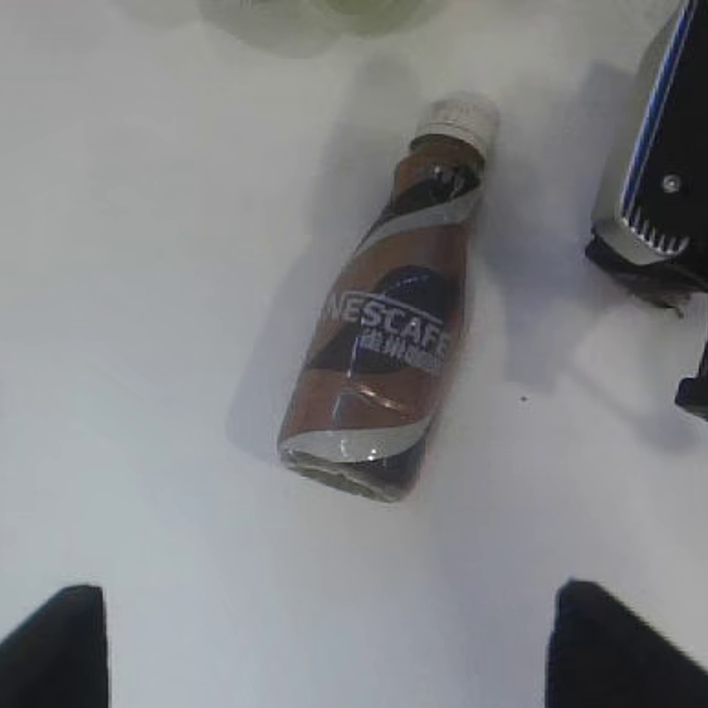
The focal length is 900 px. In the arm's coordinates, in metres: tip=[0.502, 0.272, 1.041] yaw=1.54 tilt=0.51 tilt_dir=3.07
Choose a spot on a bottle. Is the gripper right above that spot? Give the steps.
Bottle: pixel (382, 349)
Spot straight below the gripper: (303, 572)
Offset right in the picture ≈ 0.028 m
Offset up in the picture ≈ 0.086 m
Picture right, in the arm's axes = (cos(yaw), sin(yaw)) = (cos(1.54), sin(1.54)) = (0.031, 1.000)
Picture up, in the arm's axes = (-sin(yaw), cos(yaw)) = (-1.000, 0.031)
Move = offset right × picture right + offset up × picture up = 0.028 × (0.031, 1.000) + 0.086 × (-1.000, 0.031) = (-0.085, 0.031) m
Target = tip + move = (0.502, 0.272) + (-0.085, 0.031) = (0.417, 0.303) m
Distance to move = √((-0.085)² + 0.031²) = 0.090 m
Lined up (within 0.02 m)? 0.090 ≥ 0.02, so no
